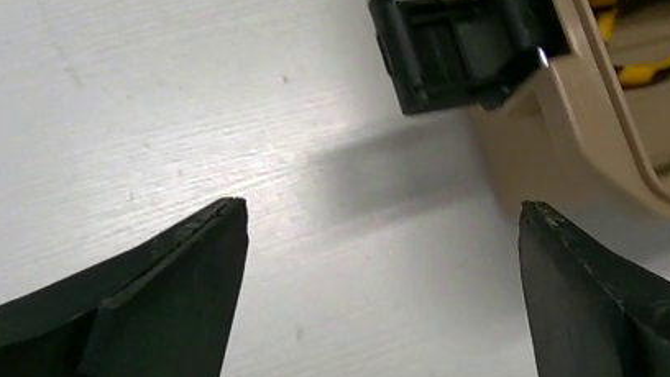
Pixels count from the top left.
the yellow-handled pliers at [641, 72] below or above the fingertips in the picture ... above
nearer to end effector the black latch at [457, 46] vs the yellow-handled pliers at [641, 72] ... the black latch
